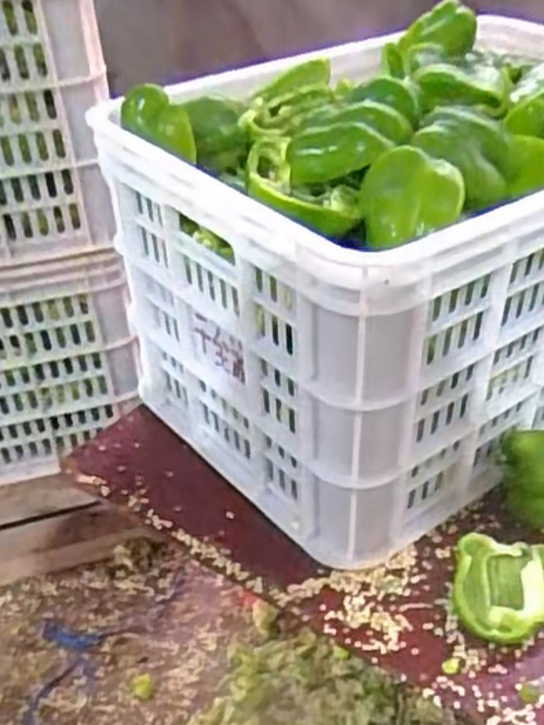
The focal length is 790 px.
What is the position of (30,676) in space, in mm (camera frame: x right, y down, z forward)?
(-294, 384, 964)

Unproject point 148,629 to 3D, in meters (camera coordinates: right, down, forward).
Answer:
(-0.159, 0.344, 1.010)

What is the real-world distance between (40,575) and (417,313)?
766 mm

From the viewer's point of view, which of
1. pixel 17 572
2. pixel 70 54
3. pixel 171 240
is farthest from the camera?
pixel 17 572

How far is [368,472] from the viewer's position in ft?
1.866

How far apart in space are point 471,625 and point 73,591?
656 millimetres

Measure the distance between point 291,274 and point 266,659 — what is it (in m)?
0.621

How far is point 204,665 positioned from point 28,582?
0.273 meters

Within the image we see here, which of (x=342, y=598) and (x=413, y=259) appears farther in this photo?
(x=342, y=598)

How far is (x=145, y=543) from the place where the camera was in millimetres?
1090

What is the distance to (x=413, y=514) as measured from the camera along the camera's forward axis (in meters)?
0.656

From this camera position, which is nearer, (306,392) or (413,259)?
(413,259)

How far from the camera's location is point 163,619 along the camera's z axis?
1021mm

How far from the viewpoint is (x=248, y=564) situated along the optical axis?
25.93 inches

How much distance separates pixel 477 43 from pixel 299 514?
0.542 metres

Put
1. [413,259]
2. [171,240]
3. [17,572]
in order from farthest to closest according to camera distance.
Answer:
[17,572] > [171,240] > [413,259]

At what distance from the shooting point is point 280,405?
24.24 inches

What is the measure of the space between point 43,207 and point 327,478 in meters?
0.438

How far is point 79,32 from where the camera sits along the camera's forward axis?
764 mm

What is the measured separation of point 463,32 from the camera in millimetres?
812

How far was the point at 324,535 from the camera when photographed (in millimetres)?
646

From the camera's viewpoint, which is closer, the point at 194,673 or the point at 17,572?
the point at 194,673

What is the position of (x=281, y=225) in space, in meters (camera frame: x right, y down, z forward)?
(0.007, -0.087, 0.519)
